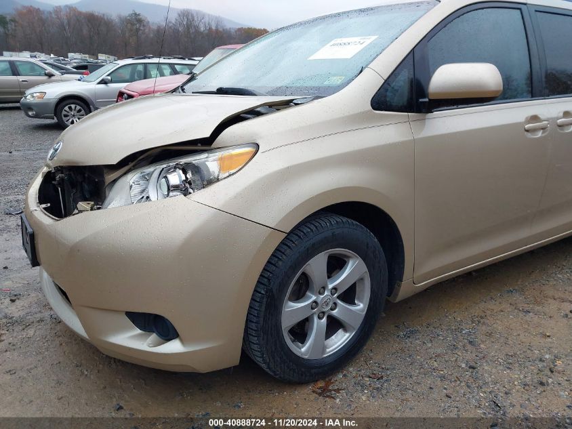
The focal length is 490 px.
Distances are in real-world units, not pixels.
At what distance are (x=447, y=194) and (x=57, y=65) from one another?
71.7 ft

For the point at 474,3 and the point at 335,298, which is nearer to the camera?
the point at 335,298

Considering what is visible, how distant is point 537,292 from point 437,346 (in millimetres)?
994

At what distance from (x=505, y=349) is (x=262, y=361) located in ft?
4.11

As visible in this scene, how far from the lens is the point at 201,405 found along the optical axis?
2.01 metres

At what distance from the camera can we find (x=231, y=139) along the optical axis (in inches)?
72.9

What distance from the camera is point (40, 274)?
232 cm

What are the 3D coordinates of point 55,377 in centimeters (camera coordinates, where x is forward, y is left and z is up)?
(216, 101, -72)

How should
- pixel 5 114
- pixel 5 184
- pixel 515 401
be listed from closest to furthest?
1. pixel 515 401
2. pixel 5 184
3. pixel 5 114

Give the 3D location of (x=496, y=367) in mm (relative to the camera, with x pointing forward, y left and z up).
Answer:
(2247, -964, -702)

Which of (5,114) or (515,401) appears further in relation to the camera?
(5,114)

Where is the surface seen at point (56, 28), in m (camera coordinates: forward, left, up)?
(75.65, 35.36, 28.72)

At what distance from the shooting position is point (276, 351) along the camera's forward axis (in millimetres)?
1910

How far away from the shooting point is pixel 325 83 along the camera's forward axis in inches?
87.8

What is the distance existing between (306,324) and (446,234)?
0.83m

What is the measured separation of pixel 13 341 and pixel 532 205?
9.16 feet

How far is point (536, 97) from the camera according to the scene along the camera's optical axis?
105 inches

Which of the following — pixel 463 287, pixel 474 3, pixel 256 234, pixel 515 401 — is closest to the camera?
pixel 256 234

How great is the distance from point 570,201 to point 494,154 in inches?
35.0

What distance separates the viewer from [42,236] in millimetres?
1951

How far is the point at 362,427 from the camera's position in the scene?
6.22 ft

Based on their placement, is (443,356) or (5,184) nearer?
(443,356)

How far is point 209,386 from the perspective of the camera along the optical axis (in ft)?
7.01
